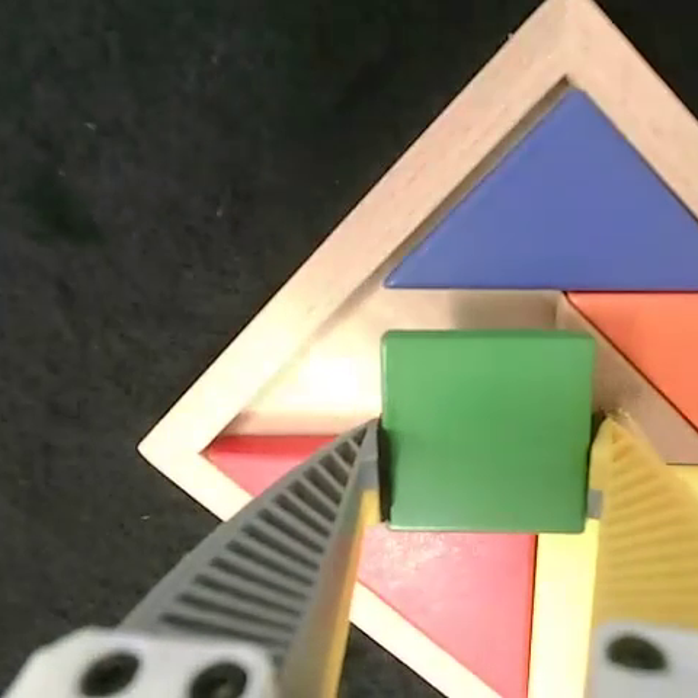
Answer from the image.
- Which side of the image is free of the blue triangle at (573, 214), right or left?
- Left.
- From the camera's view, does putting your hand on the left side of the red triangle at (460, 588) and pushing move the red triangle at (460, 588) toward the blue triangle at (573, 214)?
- Yes.
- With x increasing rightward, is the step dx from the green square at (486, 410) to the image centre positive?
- No.
